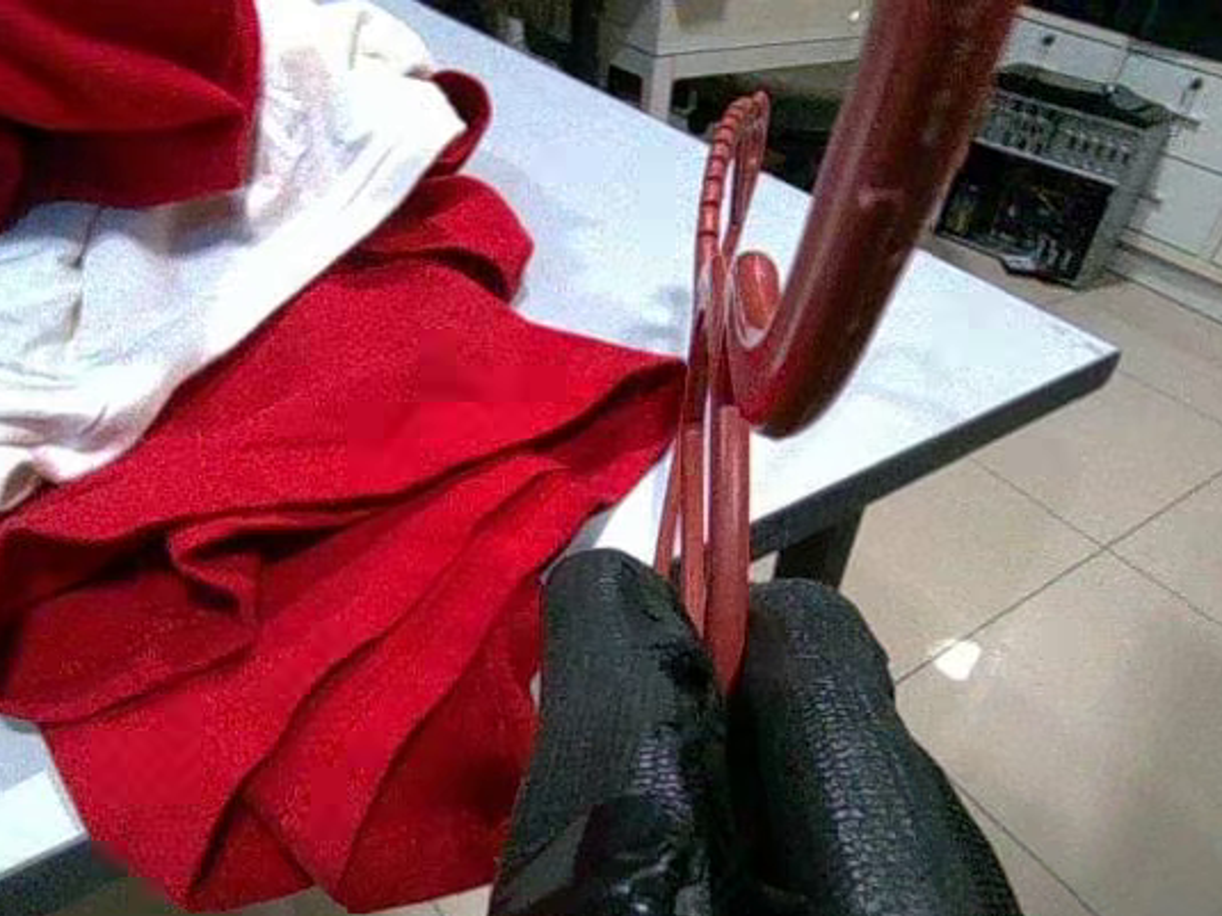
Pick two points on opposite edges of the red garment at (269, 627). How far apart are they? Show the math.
Real span ≈ 16.8 cm
Edges: (67, 781), (632, 351)
Span in the image = sqrt((632 - 67)^2 + (781 - 351)^2) = 710 px
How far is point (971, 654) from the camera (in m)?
1.121
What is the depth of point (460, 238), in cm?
30.4
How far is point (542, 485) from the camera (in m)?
0.226
